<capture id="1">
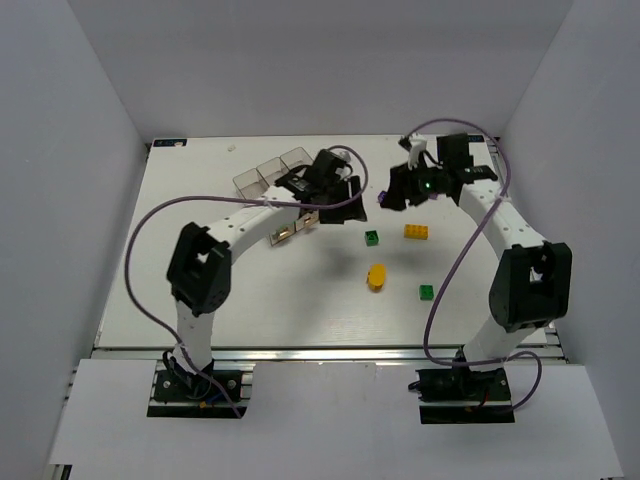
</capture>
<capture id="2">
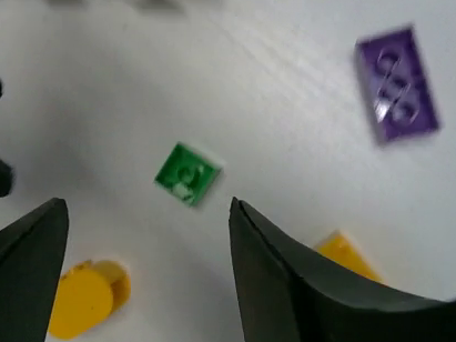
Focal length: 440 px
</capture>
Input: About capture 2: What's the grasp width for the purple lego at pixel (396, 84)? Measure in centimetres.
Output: 3.9
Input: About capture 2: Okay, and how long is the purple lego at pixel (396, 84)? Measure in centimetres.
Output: 6.4
